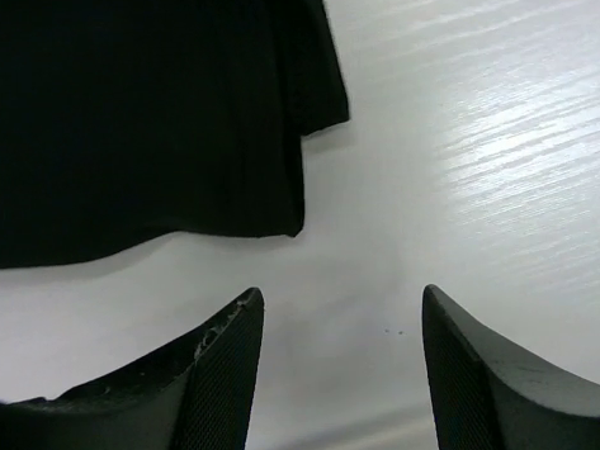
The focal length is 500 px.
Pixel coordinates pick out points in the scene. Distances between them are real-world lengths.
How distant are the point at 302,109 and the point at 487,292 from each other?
8.6 centimetres

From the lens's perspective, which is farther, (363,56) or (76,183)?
(76,183)

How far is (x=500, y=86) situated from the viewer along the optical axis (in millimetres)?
143

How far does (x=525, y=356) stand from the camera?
0.289 ft

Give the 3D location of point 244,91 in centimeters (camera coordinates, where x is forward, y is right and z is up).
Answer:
(15.0, -1.6, 3.9)

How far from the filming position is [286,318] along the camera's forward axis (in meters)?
0.178

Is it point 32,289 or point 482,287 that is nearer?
point 482,287

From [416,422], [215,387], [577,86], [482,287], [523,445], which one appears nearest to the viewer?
[523,445]

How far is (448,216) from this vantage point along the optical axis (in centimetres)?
15.8

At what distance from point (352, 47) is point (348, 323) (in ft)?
0.302

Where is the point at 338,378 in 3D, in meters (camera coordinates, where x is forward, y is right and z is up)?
(0.183, 0.014, -0.057)

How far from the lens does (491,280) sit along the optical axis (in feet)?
0.534

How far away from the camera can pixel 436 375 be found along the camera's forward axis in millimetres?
121

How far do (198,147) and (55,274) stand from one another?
0.075 m

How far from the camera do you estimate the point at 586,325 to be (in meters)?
0.163

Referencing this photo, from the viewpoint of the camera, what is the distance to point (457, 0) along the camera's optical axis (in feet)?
0.451

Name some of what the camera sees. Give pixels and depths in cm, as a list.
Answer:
- black t-shirt (97, 96): 15.8 cm

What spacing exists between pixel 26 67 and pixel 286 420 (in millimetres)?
150
